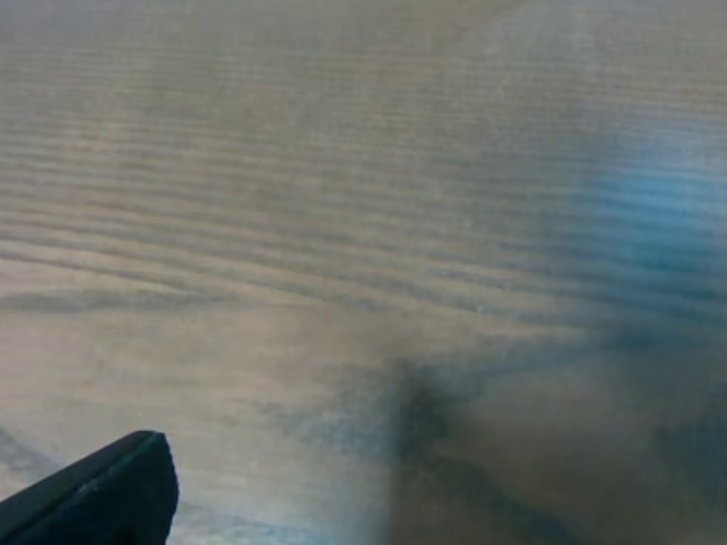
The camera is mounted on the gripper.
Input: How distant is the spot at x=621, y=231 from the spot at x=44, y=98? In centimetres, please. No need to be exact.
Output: 25 cm.
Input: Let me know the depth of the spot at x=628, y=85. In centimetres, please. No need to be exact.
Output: 22 cm.
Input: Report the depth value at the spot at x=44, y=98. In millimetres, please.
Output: 282 mm.
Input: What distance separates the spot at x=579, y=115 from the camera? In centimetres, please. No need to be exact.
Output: 22 cm.
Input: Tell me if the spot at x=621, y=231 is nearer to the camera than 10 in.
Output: Yes.
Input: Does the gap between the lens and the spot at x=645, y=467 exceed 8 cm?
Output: Yes.
